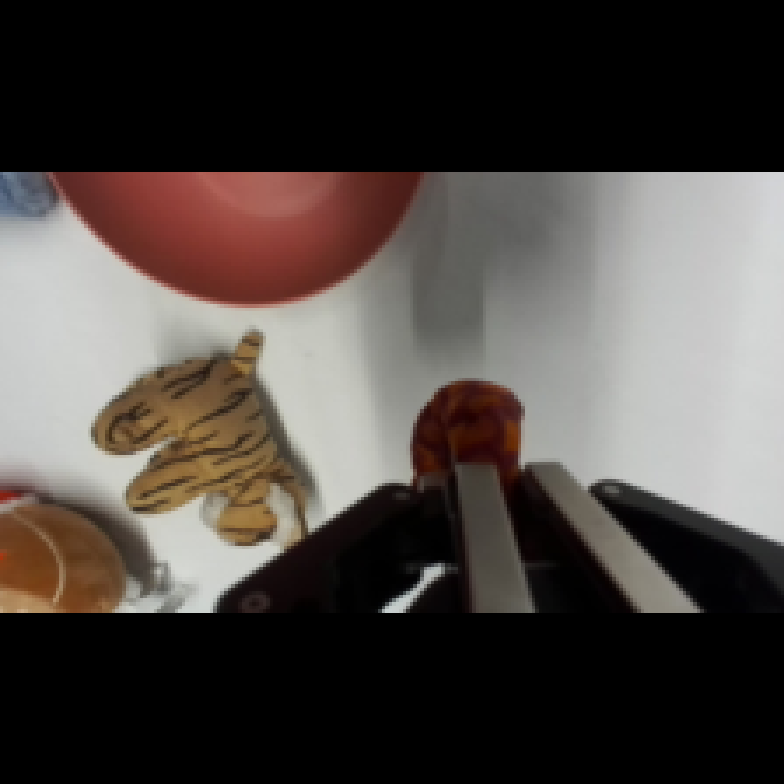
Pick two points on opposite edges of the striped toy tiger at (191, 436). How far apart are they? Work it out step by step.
Actual size ≈ 10.9 cm
Endpoints: (169, 364), (221, 535)
Apparent size = sqrt((221 - 169)^2 + (535 - 364)^2) = 179 px
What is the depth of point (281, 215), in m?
0.235
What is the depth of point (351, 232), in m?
0.211
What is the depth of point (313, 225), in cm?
23.0
